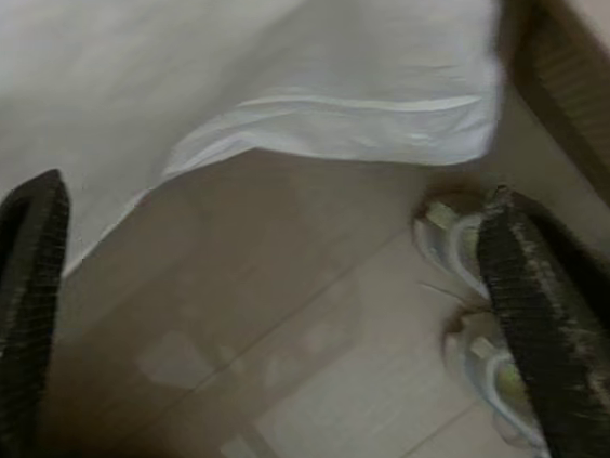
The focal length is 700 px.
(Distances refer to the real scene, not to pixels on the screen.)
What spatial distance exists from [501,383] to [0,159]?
711 millimetres

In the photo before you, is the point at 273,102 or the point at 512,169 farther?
the point at 512,169

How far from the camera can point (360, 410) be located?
2.954ft

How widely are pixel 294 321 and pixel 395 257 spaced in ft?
0.481

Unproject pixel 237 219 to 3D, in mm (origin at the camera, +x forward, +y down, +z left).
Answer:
(853, -12, 85)

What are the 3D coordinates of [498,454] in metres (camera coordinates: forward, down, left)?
(0.920, 0.287, -0.241)

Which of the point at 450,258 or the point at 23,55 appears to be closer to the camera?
the point at 23,55

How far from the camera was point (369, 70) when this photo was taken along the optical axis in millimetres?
288

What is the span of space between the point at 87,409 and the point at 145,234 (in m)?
0.248

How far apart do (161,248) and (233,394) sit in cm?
20.9

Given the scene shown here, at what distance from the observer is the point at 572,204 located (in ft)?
2.898

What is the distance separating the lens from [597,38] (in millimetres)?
300

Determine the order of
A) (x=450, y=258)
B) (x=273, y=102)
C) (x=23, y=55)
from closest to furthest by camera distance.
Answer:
(x=23, y=55) → (x=273, y=102) → (x=450, y=258)

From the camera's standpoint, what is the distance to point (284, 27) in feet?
0.817

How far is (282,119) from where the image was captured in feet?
1.167

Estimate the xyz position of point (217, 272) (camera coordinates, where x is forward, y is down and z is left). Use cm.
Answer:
(86.3, 5.4, 11.1)

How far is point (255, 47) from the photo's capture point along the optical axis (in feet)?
0.818

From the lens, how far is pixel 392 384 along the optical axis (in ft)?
2.946

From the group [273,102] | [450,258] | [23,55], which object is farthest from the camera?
[450,258]

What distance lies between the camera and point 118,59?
0.216m

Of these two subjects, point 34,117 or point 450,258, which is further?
point 450,258

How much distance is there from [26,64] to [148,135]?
2.48 inches
